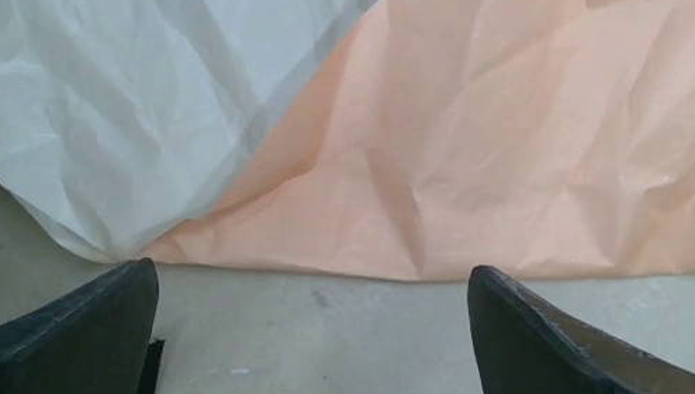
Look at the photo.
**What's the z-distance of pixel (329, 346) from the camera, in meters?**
0.314 metres

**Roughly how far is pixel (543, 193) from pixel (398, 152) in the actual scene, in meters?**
0.083 metres

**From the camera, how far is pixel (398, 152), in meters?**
0.333 metres

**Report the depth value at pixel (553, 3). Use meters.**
0.308 metres

